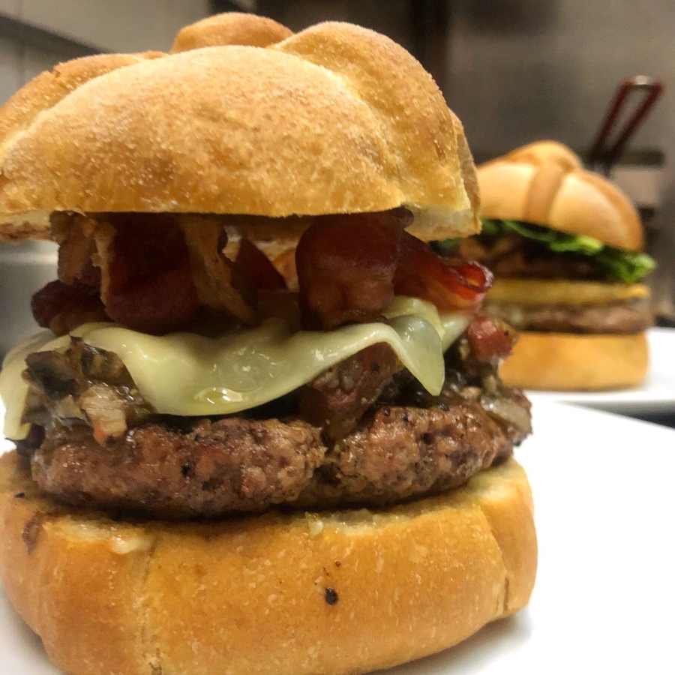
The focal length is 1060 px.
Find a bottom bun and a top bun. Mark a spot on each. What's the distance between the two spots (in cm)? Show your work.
Bottom bun: at (576, 361), depth ≈ 49.4 cm
Top bun: at (559, 195), depth ≈ 51.6 cm
Gap across the image ≈ 8.1 cm
Depth gap = 51.6 - 49.4 = 2.2 cm
Total distance = √(gap across the image² + depth gap²) = √(8.1² + 2.2²) = 8.4 cm
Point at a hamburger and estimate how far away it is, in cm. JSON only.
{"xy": [562, 271], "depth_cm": 51.3}
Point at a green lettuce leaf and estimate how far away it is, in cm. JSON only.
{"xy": [572, 245], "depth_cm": 50.9}
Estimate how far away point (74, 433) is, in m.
0.294
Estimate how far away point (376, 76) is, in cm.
29.8
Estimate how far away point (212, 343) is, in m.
0.299
